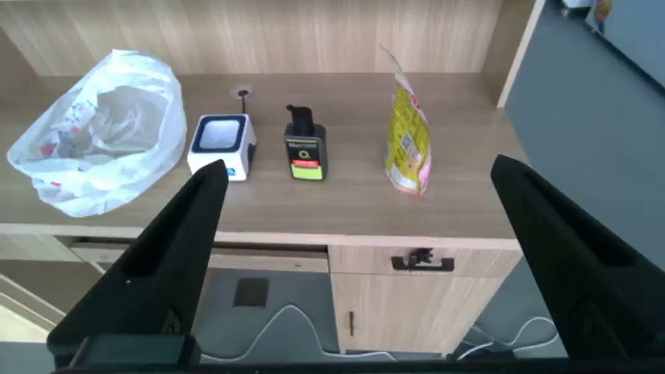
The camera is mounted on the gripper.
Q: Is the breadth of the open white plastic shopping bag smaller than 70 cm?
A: yes
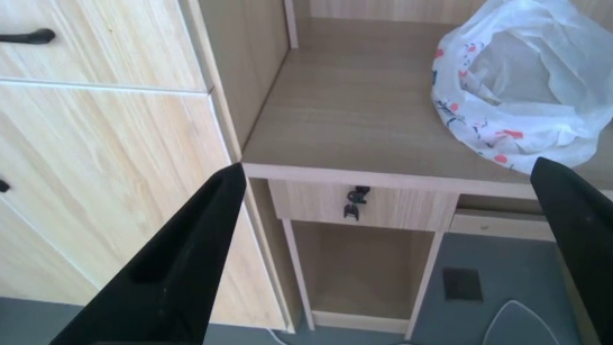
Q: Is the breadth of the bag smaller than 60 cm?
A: yes
